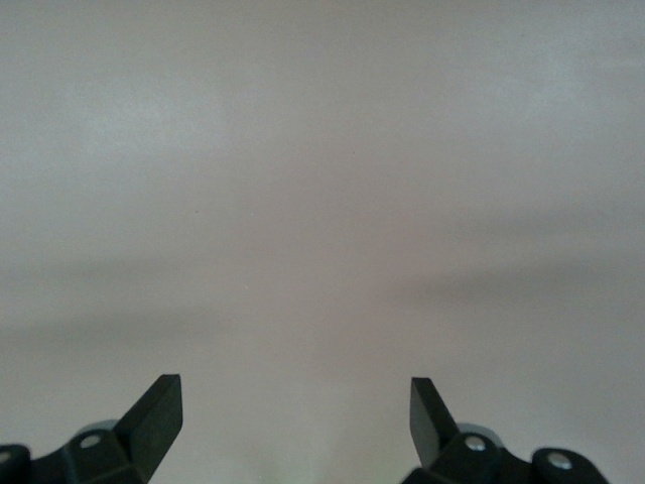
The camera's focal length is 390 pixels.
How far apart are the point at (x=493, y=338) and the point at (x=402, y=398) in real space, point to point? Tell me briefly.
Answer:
Looks like 16.0 cm.
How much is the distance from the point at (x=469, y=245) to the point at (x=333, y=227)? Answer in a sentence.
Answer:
They're about 18.5 cm apart.
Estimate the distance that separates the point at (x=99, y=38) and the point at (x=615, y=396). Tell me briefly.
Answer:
Straight line: 85.7 cm.
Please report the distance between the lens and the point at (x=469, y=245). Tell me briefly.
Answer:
Approximately 52.5 cm.
